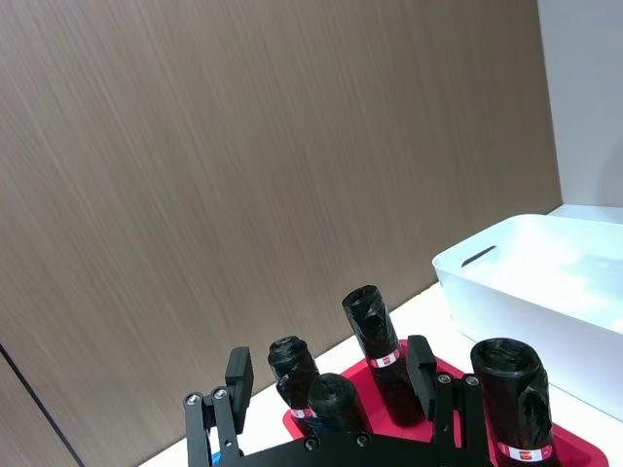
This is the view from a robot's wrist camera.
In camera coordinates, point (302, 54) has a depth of 54 cm.
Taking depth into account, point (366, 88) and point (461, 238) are 34 cm apart.
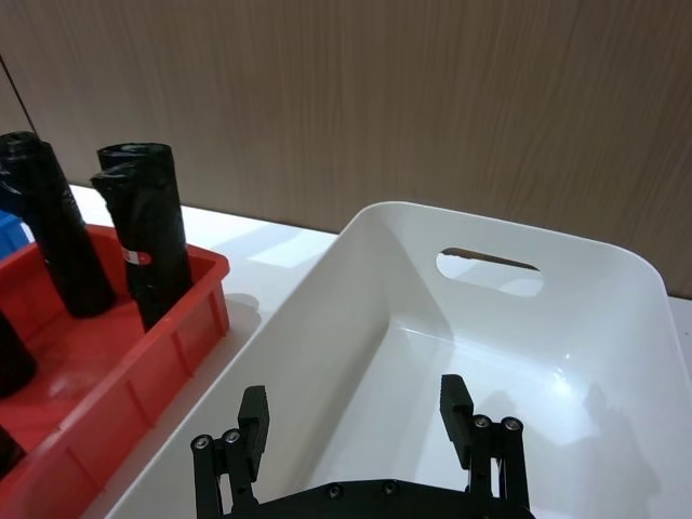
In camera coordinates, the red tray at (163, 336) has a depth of 28 cm.
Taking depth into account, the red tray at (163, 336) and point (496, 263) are 33 cm apart.
